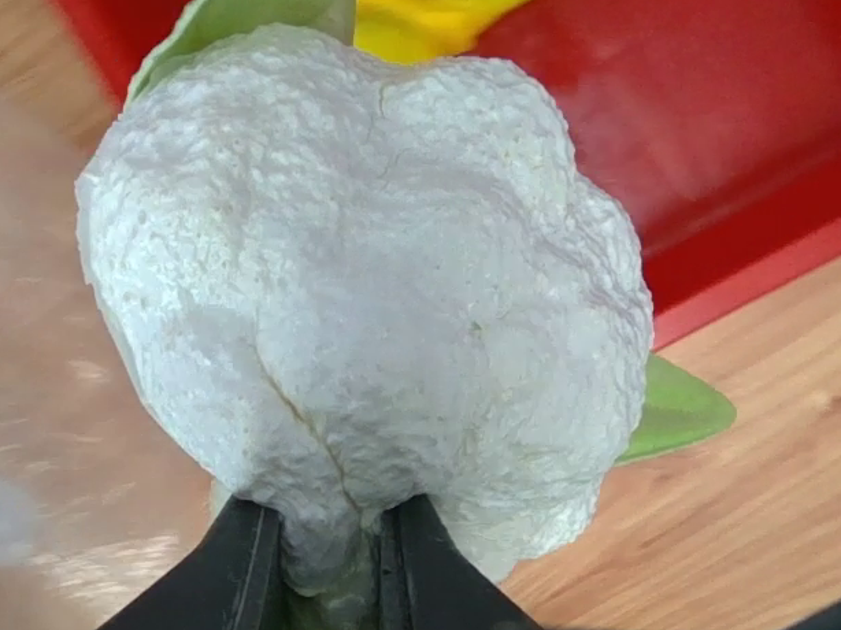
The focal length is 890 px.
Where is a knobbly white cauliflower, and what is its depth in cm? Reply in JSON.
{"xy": [365, 259], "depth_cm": 12.4}
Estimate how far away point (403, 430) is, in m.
0.12
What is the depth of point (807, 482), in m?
0.41
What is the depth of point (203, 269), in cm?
12.3
